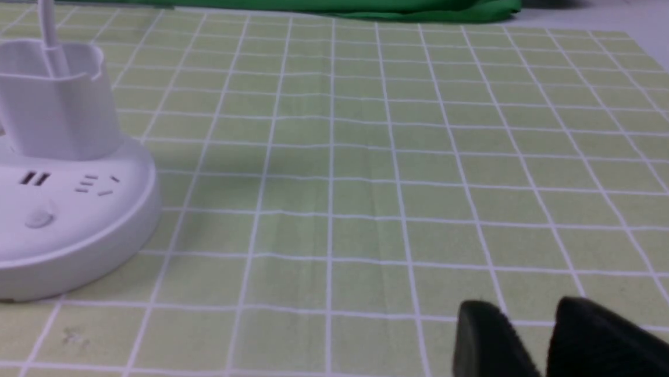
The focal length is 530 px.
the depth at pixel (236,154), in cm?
Roughly 39.9 centimetres from the viewpoint.

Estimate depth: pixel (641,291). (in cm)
Around 31.1 centimetres.

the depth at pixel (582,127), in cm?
The depth is 45.5 centimetres.

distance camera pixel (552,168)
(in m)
Maybe 0.404 metres.

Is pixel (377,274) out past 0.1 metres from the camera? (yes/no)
yes

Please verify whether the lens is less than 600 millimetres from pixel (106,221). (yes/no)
yes

